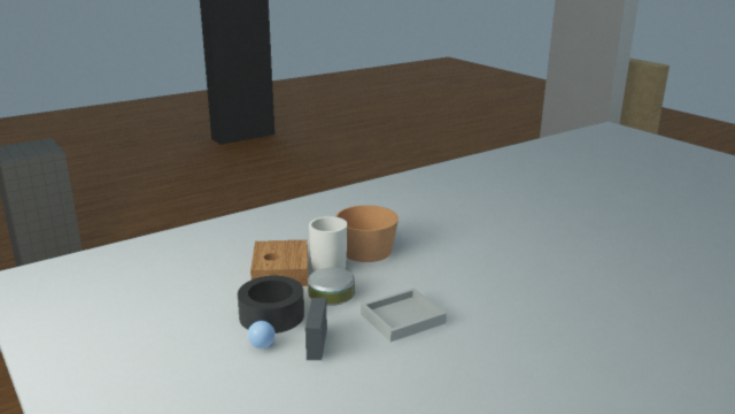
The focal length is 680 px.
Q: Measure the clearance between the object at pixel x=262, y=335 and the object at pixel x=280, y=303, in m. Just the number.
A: 0.013
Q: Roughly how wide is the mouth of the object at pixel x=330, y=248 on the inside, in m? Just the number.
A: 0.063
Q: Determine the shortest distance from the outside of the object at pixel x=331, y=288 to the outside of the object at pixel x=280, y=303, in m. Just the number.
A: 0.025
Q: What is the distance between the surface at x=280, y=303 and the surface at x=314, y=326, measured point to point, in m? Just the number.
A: 0.107
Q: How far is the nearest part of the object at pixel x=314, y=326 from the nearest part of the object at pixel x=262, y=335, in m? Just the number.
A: 0.054
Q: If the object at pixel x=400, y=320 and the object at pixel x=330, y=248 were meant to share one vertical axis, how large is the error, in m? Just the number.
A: 0.217
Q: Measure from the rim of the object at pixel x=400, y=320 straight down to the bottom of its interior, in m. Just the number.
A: 0.014
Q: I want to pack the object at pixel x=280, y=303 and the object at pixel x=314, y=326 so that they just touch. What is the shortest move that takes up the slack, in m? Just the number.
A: 0.027
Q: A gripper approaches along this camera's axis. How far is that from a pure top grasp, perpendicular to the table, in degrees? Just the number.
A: 67
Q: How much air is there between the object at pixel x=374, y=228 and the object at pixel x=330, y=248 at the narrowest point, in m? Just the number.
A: 0.015
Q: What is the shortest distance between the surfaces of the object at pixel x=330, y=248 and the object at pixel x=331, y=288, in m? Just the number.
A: 0.013
